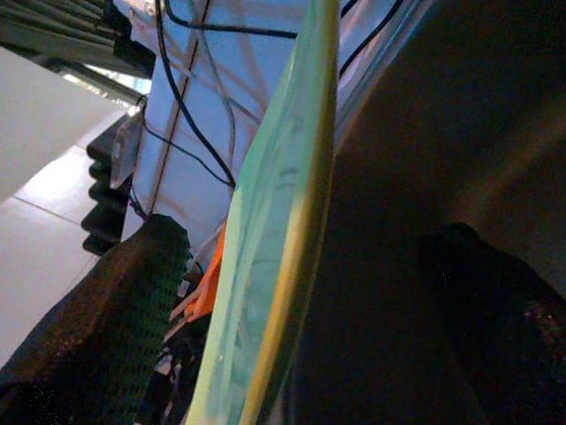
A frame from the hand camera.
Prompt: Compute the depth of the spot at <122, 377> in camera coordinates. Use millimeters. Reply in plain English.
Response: Looks like 65 millimeters.

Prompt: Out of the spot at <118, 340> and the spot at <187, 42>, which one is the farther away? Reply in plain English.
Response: The spot at <187, 42> sits farther back.

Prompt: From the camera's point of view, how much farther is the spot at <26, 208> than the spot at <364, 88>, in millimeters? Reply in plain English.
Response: 597 millimeters behind.

